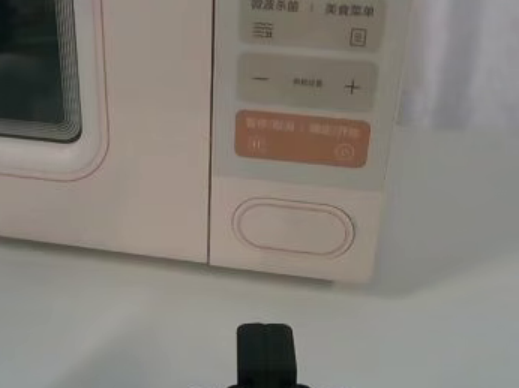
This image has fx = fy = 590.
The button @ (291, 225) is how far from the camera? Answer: 279 millimeters.
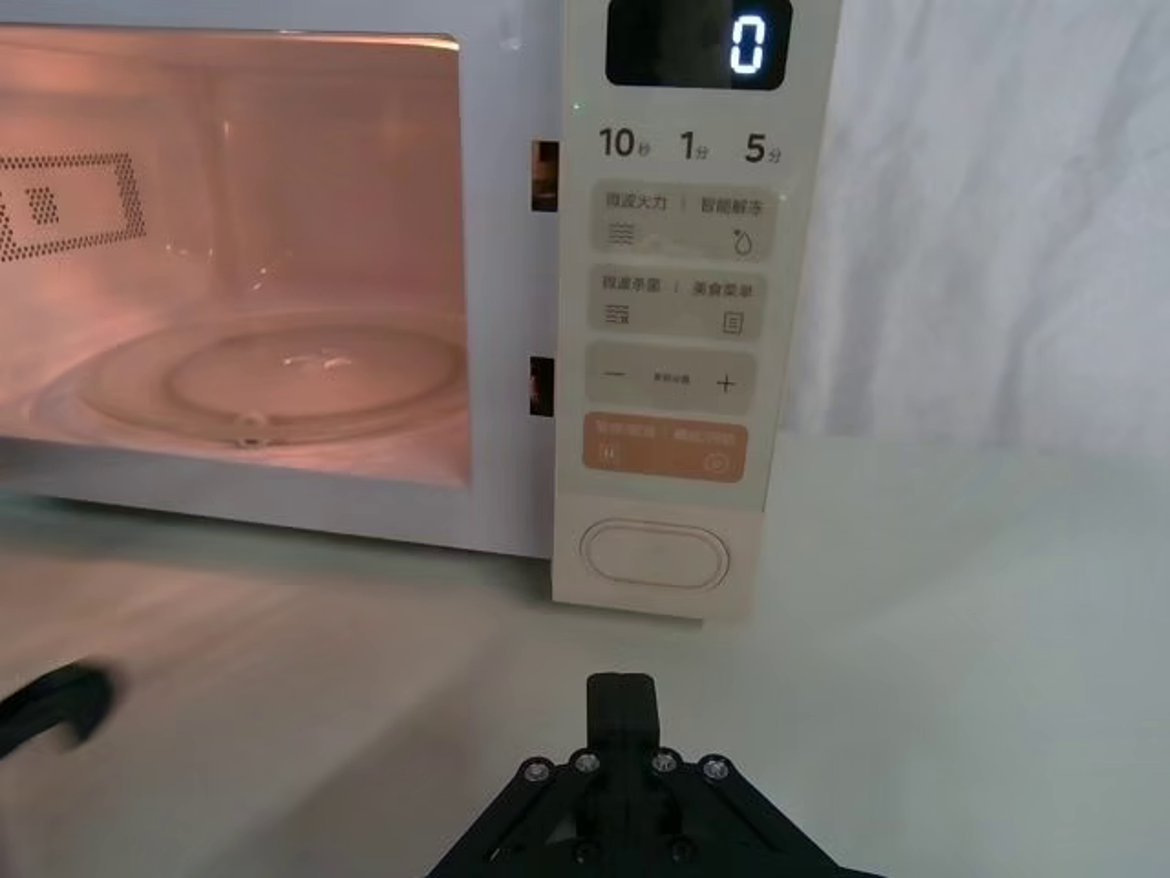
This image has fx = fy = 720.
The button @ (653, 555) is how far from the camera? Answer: 279 millimeters.
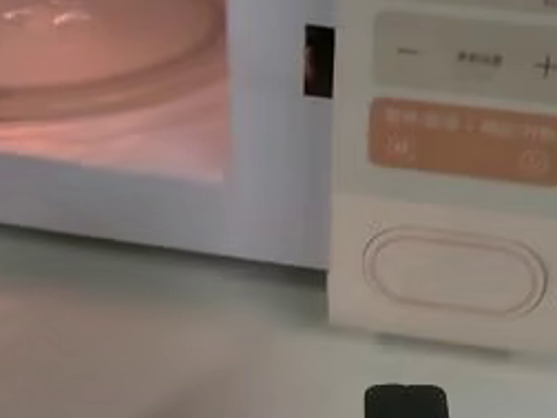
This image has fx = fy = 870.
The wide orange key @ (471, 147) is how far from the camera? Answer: 256 millimeters.
